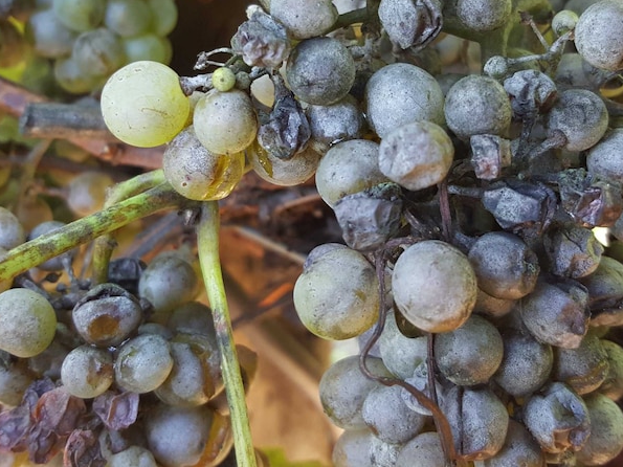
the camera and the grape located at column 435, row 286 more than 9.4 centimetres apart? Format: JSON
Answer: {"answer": true}
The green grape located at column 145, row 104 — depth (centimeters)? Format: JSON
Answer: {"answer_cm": 19.2}
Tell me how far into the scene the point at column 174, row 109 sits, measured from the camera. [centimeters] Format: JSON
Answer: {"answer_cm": 19.5}
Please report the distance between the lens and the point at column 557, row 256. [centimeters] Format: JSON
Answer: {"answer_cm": 19.1}
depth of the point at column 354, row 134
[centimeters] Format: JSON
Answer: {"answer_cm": 19.0}
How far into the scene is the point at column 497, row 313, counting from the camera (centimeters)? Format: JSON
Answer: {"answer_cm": 19.8}
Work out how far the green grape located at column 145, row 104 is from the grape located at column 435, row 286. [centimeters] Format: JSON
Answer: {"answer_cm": 5.9}
